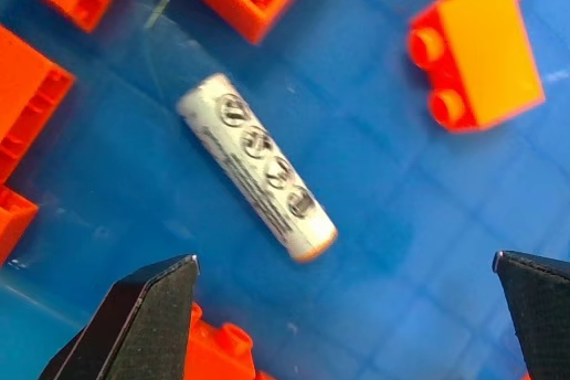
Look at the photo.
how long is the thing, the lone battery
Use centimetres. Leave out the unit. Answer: 5.6
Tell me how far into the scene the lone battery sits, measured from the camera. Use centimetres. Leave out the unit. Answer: 11.5
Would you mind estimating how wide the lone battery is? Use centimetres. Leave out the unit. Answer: 1.5
